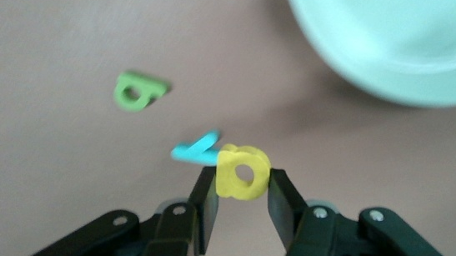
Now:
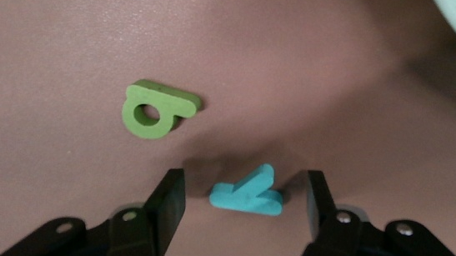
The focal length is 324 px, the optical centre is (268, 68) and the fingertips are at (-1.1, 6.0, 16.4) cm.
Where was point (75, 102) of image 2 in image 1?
[81, 85]
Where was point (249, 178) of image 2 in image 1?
[198, 139]
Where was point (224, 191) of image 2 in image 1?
[181, 148]
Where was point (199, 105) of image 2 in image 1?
[167, 88]
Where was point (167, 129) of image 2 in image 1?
[144, 105]
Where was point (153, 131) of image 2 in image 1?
[134, 106]
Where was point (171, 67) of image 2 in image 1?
[149, 61]
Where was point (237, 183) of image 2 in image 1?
[190, 143]
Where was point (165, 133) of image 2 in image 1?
[142, 108]
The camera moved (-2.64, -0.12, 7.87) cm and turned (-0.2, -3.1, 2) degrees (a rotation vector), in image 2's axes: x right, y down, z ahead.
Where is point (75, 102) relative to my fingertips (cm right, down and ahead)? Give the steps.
Match in image 1: (81, 85)
Lens distortion: small
Corrected for the turn = (81, 85) rotated by (0.2, 3.1, -2) degrees = (104, 89)
Disparity in x = 104 - 75 = 29 px
Pixels from centre = 104 - 268 = -164 px
Depth = (focal length * move right - pixels from centre * move ahead) / disparity = (324 * (-2.64) - (-164) * 7.87) / 29 = (-855.36 - (-1290.68)) / 29 = 435.32 / 29 = 15.0 cm
Right of the camera ≈ -9.1 cm
Down from the camera ≈ 1.6 cm
From the fingertips = (right, down, depth) - fingertips = (-9.1, 1.6, 15.0) - (-1.1, 6.0, 16.4) = (-8.0, -4.4, -1.4) cm
Would the fingertips close on that exact spot? no
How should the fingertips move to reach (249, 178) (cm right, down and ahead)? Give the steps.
Match in image 1: (198, 139)
Lens distortion: small
Corrected for the turn = (198, 139) rotated by (0.2, 3.1, -2) degrees = (219, 139)
Disparity in y = 139 - 178 = -39 px
Pixels from centre = 139 - 68 = 71 px
Depth = (focal length * move down - pixels from centre * move ahead) / disparity = (324 * (-0.12) - 71 * 7.87) / (-39) = (-38.88 - 558.77) / (-39) = -597.65 / (-39) = 15.3 cm
Right of the camera = (x - centre x) * depth / focal length = (249 - 268) * 15.3 / 324 = -0.9 cm
Down from the camera = (y - centre y) * depth / focal length = (178 - 68) * 15.3 / 324 = 5.2 cm
From the fingertips = (right, down, depth) - fingertips = (-0.9, 5.2, 15.3) - (-1.1, 6.0, 16.4) = (0.2, -0.8, -1.1) cm
Would the fingertips close on that exact spot? yes
